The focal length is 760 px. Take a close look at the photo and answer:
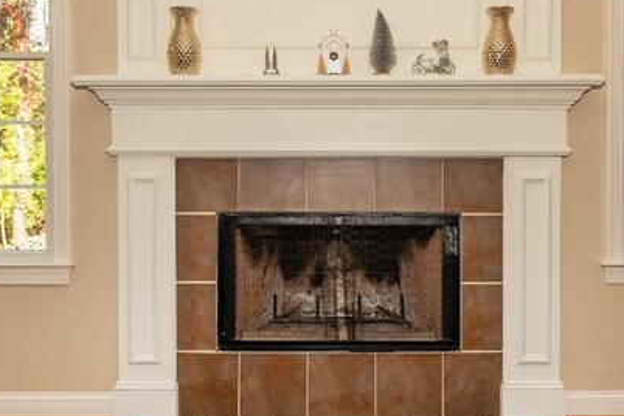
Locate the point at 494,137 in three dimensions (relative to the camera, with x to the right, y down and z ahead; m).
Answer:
(0.82, -0.32, 3.34)

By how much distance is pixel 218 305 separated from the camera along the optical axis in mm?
3509

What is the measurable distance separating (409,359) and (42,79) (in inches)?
84.8

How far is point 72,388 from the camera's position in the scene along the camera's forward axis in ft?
11.8

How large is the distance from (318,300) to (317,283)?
0.08 metres

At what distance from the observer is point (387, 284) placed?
3538 millimetres

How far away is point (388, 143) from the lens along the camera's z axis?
3355 millimetres

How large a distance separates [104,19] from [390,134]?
1.41m

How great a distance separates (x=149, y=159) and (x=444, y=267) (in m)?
1.43

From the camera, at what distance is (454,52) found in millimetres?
3414

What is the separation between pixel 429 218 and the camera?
11.3ft

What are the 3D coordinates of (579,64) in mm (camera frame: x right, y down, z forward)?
(1230, -659, 3398)

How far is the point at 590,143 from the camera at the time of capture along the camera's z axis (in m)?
3.43

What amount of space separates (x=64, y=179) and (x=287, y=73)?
1137 millimetres

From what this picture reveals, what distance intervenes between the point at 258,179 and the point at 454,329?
113cm

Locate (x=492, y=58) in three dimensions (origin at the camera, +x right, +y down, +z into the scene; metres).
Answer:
(0.80, -0.66, 3.28)

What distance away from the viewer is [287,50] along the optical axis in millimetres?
3449

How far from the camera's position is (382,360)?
348 centimetres
